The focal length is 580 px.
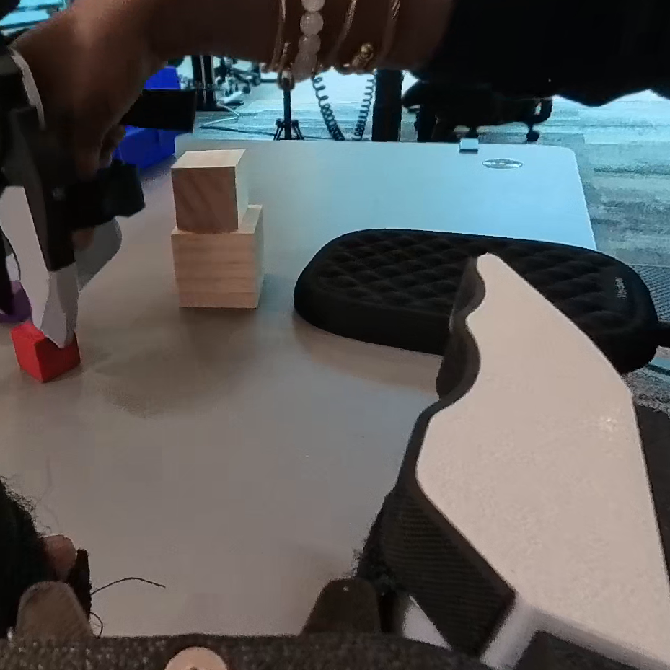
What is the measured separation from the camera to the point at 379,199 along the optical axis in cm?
53.2

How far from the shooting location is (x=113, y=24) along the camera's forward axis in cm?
23.0

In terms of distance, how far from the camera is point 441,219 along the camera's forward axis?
1.606 feet

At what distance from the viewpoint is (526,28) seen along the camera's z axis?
29.6 centimetres

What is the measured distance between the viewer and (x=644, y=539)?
7.7 cm

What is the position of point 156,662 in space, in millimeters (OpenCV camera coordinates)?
(-17, 29, 52)

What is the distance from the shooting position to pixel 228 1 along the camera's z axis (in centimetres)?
25.2

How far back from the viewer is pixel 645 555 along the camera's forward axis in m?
0.076

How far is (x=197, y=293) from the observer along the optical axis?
0.354 metres

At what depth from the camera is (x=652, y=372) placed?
5.255 ft

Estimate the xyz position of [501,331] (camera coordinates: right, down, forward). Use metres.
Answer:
(0.025, -0.002, 0.106)

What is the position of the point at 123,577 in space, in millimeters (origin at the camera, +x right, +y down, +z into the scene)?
(-75, 83, 198)
